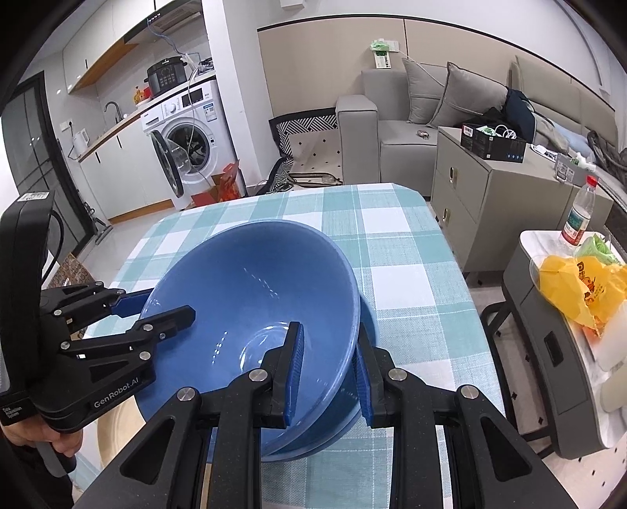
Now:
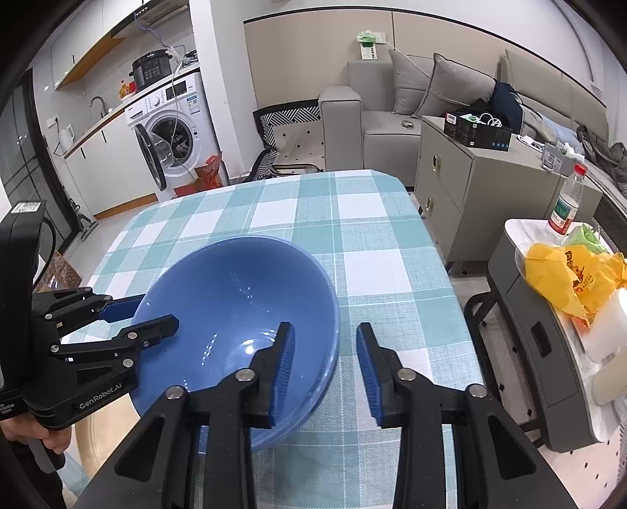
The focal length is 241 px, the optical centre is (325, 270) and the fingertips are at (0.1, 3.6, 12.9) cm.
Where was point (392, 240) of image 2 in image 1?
[416, 256]
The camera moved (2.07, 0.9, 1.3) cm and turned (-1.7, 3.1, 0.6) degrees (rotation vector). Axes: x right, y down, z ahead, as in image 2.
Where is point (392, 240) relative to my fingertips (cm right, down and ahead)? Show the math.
Match in image 1: (416, 256)
Lens distortion: small
Corrected for the turn = (416, 256) rotated by (1.7, -3.1, -0.6) degrees = (401, 248)
Parallax in x = 401 - 392 = 9 px, too small to triangulate
Estimated depth ≈ 33.4 cm
Right of the camera ≈ 9.6 cm
Down from the camera ≈ -4.3 cm
Offset = (right, down, depth) - fingertips = (9.6, -4.3, 33.4) - (0.1, 3.6, 12.9) = (9.5, -7.9, 20.5) cm
Between the fingers? no
